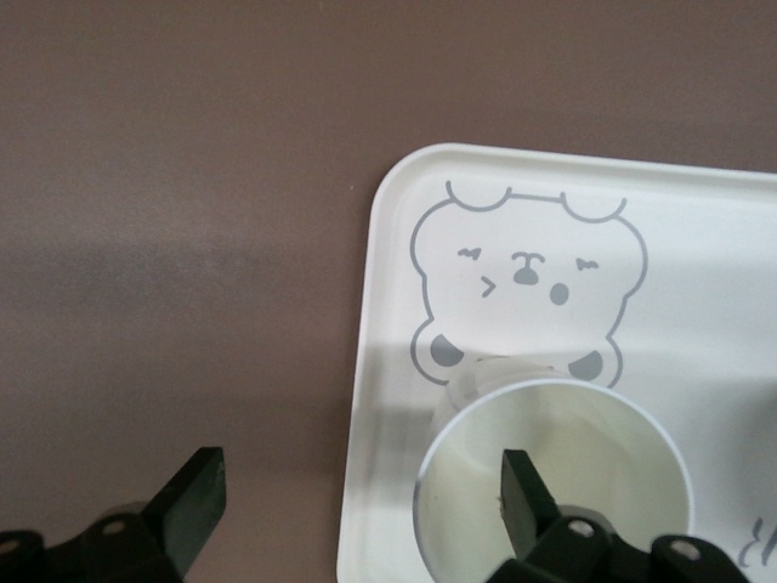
my fingertips and the cup: how far apart?
A) 55 millimeters
B) 172 millimeters
C) 31 millimeters
D) 97 millimeters
D) 97 millimeters
From where this photo was taken, how far away is the tray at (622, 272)?
A) 122 millimeters
B) 205 millimeters
C) 344 millimeters
B) 205 millimeters
To get my fingers lined up with the tray, which way and how far do I move sideways?
A) right 111 millimeters
B) left 111 millimeters
A) right 111 millimeters
Per the end effector's camera, does it need to go up or down to point at the tray?
A) down
B) up
B) up
